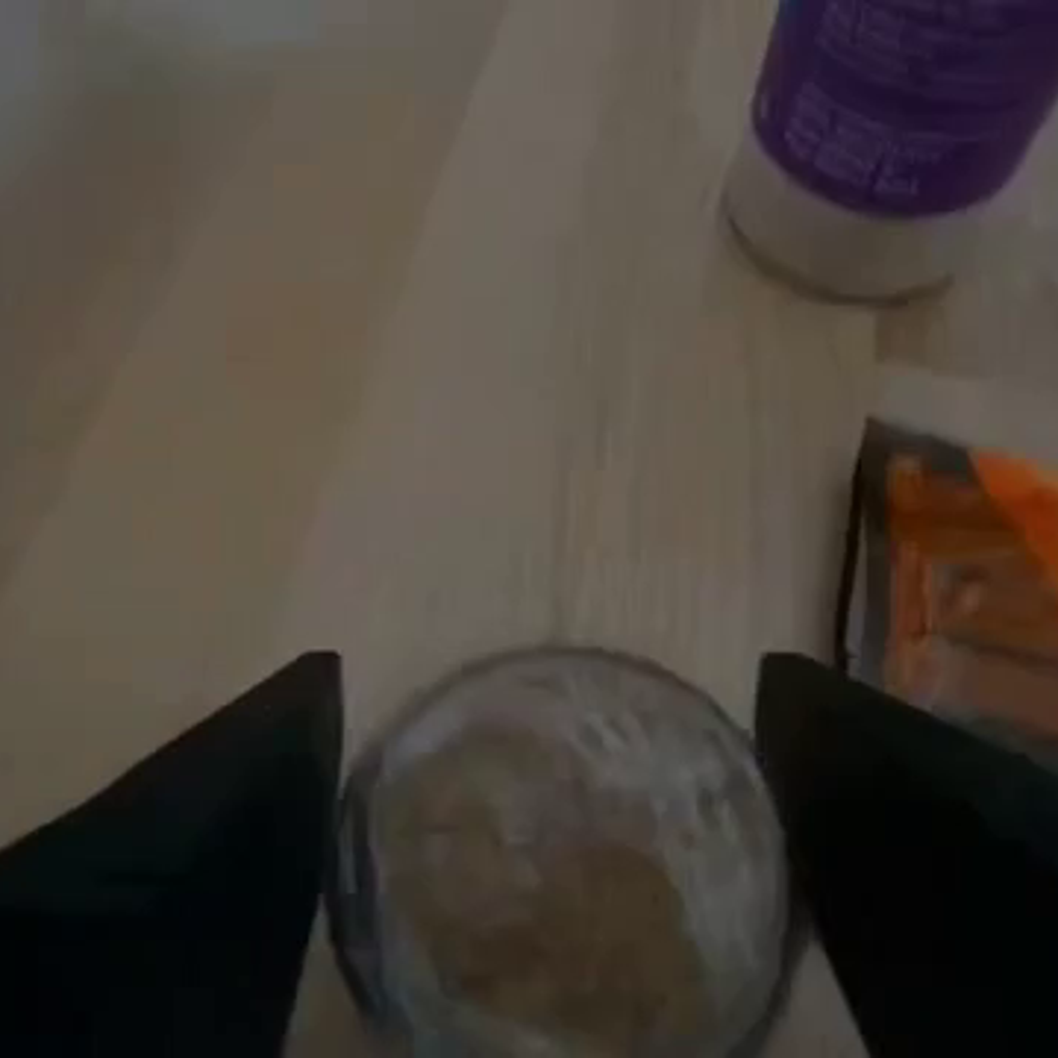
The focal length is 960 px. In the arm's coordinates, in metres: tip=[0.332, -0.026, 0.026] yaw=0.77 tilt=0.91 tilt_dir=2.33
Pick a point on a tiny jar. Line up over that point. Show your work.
Tiny jar: at (556, 856)
Going straight down, the gripper lands at: (556, 704)
Offset right in the image ≈ -0.002 m
Offset up in the image ≈ -0.019 m
Image right, in the arm's axes = (cos(yaw), sin(yaw)) = (cos(0.77), sin(0.77)) = (0.718, 0.696)
Image up, in the arm's axes = (-sin(yaw), cos(yaw)) = (-0.696, 0.718)
Move = offset right × image right + offset up × image up = -0.002 × (0.718, 0.696) + (-0.019) × (-0.696, 0.718) = (0.012, -0.015) m
Goal = tip + move = (0.332, -0.026) + (0.012, -0.015) = (0.344, -0.041) m
Distance to move = √(0.012² + (-0.015)²) = 0.019 m
Lined up to begin with (within 0.02 m)? 0.019 < 0.02, so yes
